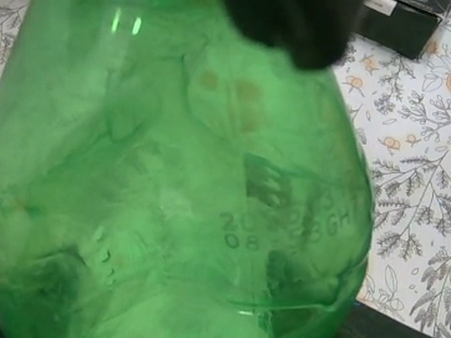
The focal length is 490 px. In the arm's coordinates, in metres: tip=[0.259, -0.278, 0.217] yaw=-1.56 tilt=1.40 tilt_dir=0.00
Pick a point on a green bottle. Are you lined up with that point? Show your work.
Green bottle: at (171, 200)
Spot straight below the gripper: (172, 260)
Gap right in the picture: about -0.003 m
Gap up in the picture: about -0.024 m (as if seen from straight overhead; perspective puts the point's pixel above the landing spot)
Picture right, in the arm's axes = (cos(yaw), sin(yaw)) = (cos(-1.56), sin(-1.56)) = (0.011, -1.000)
Picture up, in the arm's axes = (-sin(yaw), cos(yaw)) = (1.000, 0.011)
Move = gap right * picture right + gap up * picture up = -0.003 * (0.011, -1.000) + (-0.024) * (1.000, 0.011) = (-0.024, 0.003) m
Target = tip + move = (0.259, -0.278) + (-0.024, 0.003) = (0.235, -0.275) m
Distance to move = sqrt((-0.024)^2 + 0.003^2) = 0.024 m
Lined up (within 0.02 m)? 0.024 >= 0.02, so no
